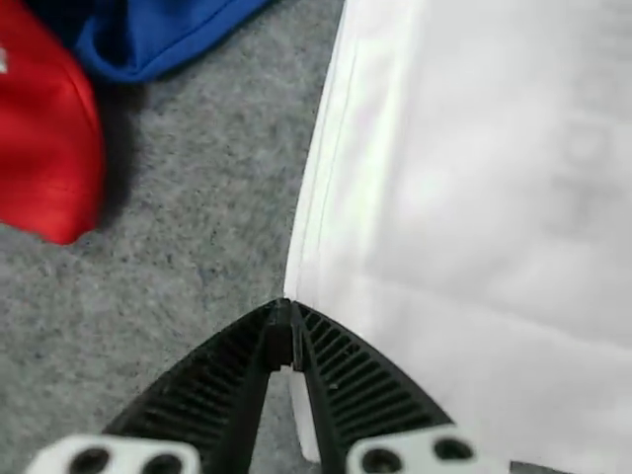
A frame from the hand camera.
point 397,172 camera depth	13 cm
point 452,29 camera depth	13 cm
point 460,226 camera depth	13 cm
point 198,280 camera depth	15 cm
